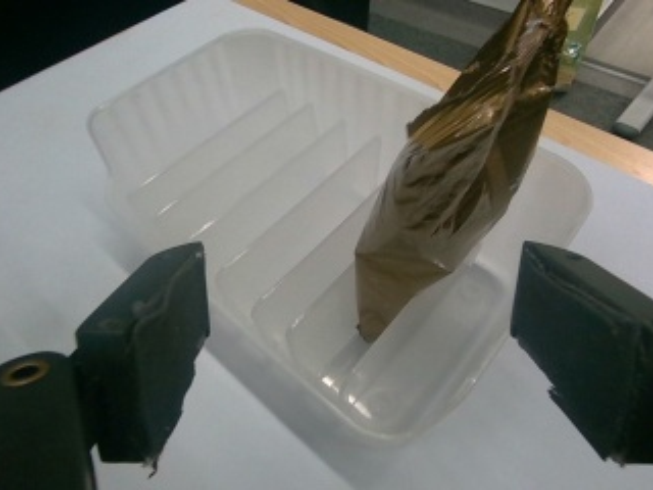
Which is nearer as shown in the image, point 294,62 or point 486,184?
point 486,184

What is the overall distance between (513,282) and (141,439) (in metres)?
0.239

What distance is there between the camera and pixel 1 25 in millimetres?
500

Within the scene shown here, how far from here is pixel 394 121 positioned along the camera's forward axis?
0.250 metres

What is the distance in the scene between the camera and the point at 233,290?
214 mm

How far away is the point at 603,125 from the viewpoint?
125.2cm

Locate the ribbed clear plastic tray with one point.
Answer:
(198,131)

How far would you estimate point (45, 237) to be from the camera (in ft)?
1.013

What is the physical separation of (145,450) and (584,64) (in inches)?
66.96

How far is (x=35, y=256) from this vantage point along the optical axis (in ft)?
0.983

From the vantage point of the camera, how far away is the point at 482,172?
12.9 cm

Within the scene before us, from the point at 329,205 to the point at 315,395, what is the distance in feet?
0.336

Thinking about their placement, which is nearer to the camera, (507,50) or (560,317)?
(560,317)

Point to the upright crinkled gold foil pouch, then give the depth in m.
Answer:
(458, 170), 0.124 m

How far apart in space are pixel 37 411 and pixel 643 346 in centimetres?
8.4

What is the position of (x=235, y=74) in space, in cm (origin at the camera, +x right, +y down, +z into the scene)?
(-6.0, -11.3, 29.2)

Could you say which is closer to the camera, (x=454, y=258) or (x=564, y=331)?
(x=564, y=331)

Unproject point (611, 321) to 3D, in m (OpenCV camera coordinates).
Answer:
(0.045, 0.012, 0.070)

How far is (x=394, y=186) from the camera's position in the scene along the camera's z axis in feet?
0.454
